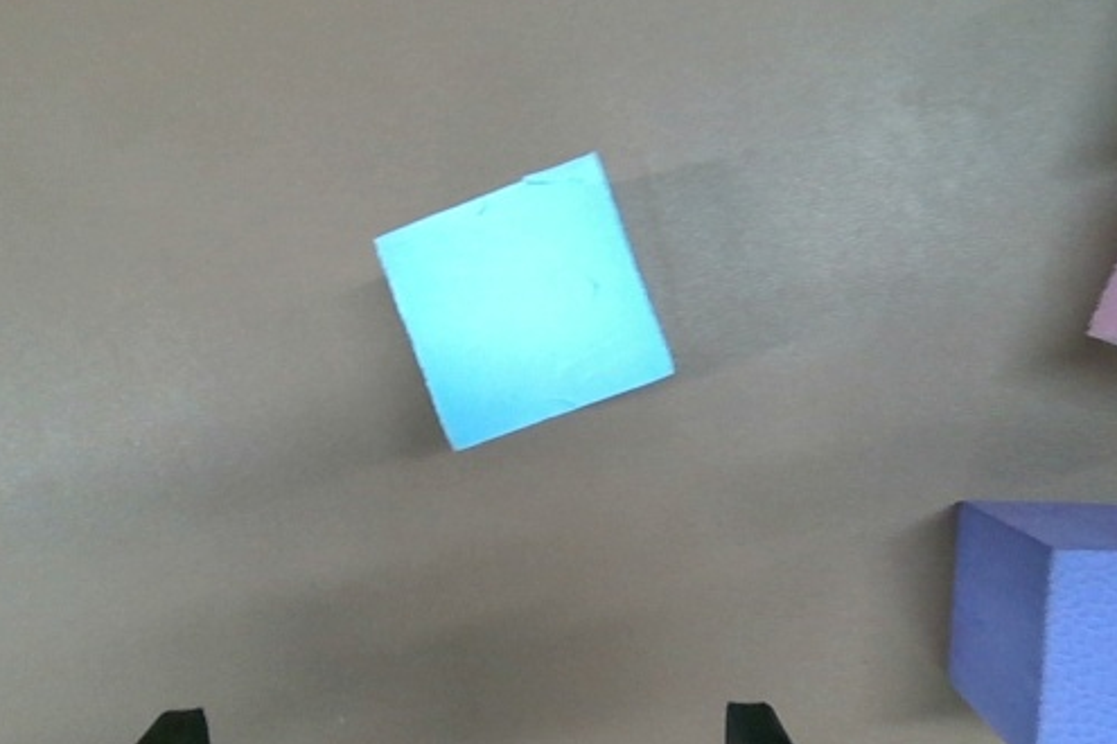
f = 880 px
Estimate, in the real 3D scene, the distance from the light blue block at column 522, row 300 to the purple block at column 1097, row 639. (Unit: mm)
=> 169mm
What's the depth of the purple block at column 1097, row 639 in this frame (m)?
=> 0.219m
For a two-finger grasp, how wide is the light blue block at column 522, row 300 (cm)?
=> 6.1cm
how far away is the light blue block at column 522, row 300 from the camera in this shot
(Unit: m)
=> 0.225m
